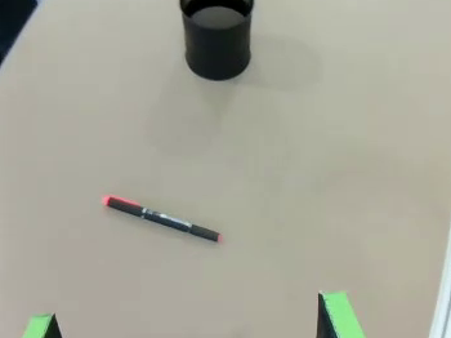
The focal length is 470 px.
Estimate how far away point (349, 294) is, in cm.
46.1
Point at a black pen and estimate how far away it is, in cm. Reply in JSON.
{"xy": [117, 203], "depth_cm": 50.7}
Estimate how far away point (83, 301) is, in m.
0.48
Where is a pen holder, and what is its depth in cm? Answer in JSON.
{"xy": [217, 1], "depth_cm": 52.4}
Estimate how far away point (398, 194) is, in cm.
49.4
